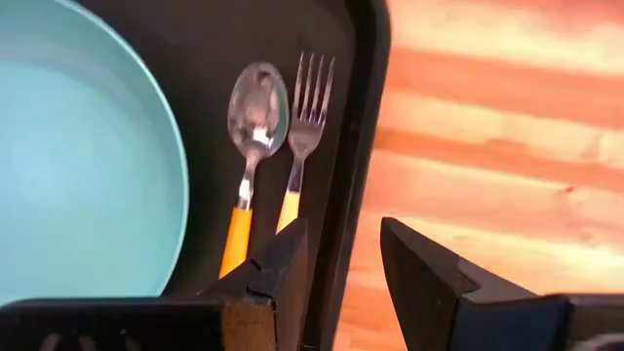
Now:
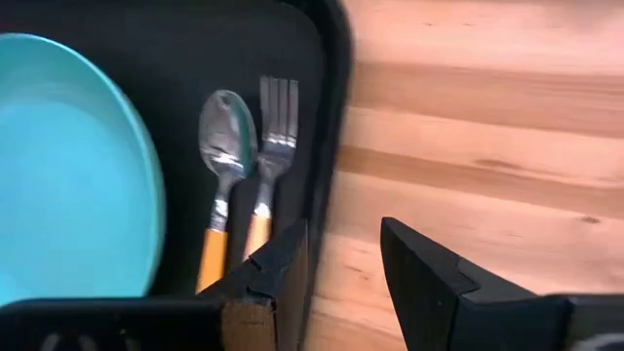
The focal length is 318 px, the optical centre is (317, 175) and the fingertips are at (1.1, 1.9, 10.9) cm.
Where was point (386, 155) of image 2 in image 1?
[411, 135]
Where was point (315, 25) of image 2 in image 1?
[350, 6]
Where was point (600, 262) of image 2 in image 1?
[580, 224]
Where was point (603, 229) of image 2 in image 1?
[583, 197]
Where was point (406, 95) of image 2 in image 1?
[432, 80]
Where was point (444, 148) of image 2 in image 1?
[462, 129]
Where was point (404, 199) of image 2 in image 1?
[426, 175]
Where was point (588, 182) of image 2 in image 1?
[571, 159]
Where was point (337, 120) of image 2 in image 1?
[376, 100]
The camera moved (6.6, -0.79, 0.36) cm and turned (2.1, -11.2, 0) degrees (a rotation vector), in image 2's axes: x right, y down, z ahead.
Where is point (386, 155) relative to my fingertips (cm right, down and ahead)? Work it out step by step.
Same point in image 1: (411, 135)
Lens distortion: small
With the camera's turn undone = (411, 135) rotated by (-2.1, 11.2, 0) degrees = (483, 144)
Disparity in x = 483 - 386 = 97 px
Pixels from centre = 483 - 317 = 166 px
Depth = (focal length · move right - pixels from centre · move ahead) / disparity = (318 · 6.6 - 166 · 0.36) / 97 = (2098.8 - 59.76) / 97 = 2039.04 / 97 = 21.0 cm
Right of the camera = (x - centre x) · depth / focal length = (386 - 317) · 21.0 / 318 = 4.6 cm
Down from the camera = (y - centre y) · depth / focal length = (155 - 175) · 21.0 / 318 = -1.3 cm
From the fingertips = (right, down, depth) - fingertips = (4.6, -1.3, 21.0) - (1.1, 1.9, 10.9) = (3.5, -3.2, 10.1) cm
If I closed now, would that point be between the fingertips? no
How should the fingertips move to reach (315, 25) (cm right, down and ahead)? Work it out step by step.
Same point in image 1: (350, 6)
Lens distortion: small
With the camera's turn undone = (350, 6) rotated by (-2.1, 11.2, 0) degrees = (414, 14)
Disparity in x = 414 - 315 = 99 px
Pixels from centre = 414 - 317 = 97 px
Depth = (focal length · move right - pixels from centre · move ahead) / disparity = (318 · 6.6 - 97 · 0.36) / 99 = (2098.8 - 34.92) / 99 = 2063.88 / 99 = 20.8 cm
Right of the camera = (x - centre x) · depth / focal length = (315 - 317) · 20.8 / 318 = -0.1 cm
Down from the camera = (y - centre y) · depth / focal length = (25 - 175) · 20.8 / 318 = -9.8 cm
From the fingertips = (right, down, depth) - fingertips = (-0.1, -9.8, 20.8) - (1.1, 1.9, 10.9) = (-1.2, -11.7, 9.9) cm
If I closed now, would that point be between the fingertips? no
